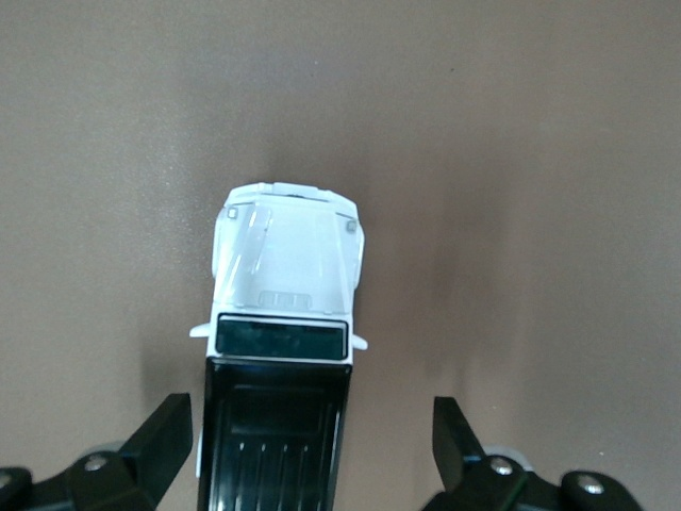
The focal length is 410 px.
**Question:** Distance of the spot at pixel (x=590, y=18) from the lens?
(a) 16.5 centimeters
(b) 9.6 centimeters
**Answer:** (a)

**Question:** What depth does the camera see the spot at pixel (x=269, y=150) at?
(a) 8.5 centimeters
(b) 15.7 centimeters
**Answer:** (b)

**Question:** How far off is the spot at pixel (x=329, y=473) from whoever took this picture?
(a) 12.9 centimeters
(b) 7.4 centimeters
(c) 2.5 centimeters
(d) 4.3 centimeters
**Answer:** (a)

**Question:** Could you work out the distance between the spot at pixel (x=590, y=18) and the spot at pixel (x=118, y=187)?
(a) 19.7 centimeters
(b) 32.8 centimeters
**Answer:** (a)

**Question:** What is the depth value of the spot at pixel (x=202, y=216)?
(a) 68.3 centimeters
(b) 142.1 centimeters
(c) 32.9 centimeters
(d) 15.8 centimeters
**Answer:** (d)

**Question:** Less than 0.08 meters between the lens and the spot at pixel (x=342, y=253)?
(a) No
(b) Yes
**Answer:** (a)

